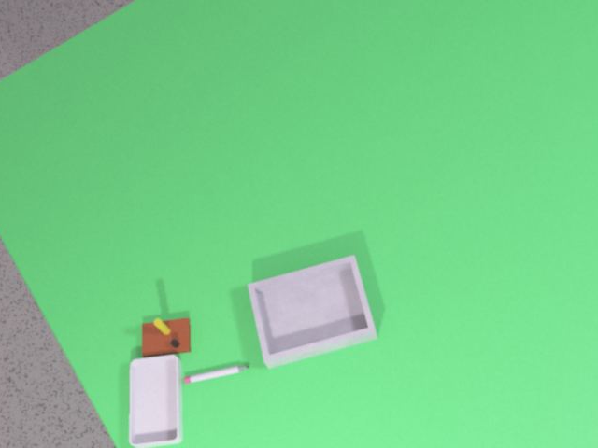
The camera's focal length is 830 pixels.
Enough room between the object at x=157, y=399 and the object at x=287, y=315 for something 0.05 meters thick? yep
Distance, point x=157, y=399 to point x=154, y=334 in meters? 0.09 meters
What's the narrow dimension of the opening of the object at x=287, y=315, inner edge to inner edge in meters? 0.10 meters
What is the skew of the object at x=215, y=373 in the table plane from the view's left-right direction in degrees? 9 degrees
